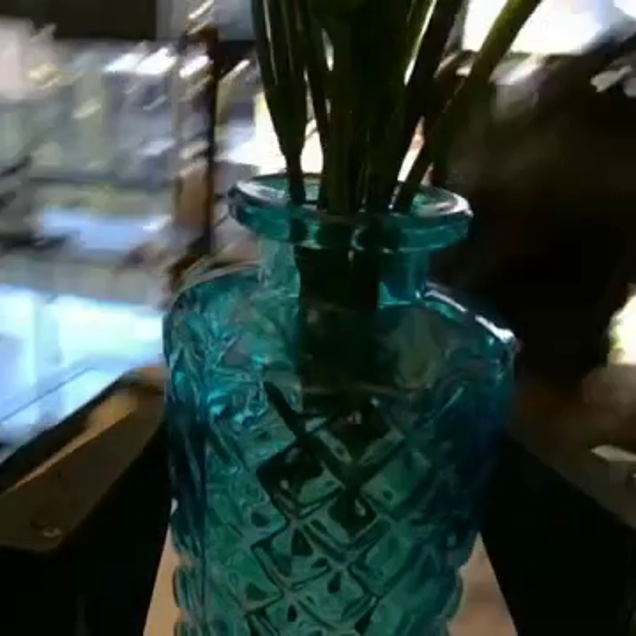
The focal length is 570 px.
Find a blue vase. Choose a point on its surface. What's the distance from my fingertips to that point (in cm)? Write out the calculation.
Where the fingertips would meet: at (329, 423), depth ≈ 11.0 cm
Blue vase: at (343, 371), depth ≈ 7.8 cm
Ahead = object depth - fingertip depth = 7.8 - 11.0 = -3.2 cm
Right of the fingertips ≈ -0.1 cm
Down from the fingertips ≈ -1.2 cm
Total distance = √(ahead² + right² + down²) = √((-3.2)² + (-0.1)² + (-1.2)²) = 3.4 cm
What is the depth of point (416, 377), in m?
0.078
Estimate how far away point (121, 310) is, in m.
2.777
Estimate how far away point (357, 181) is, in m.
0.080
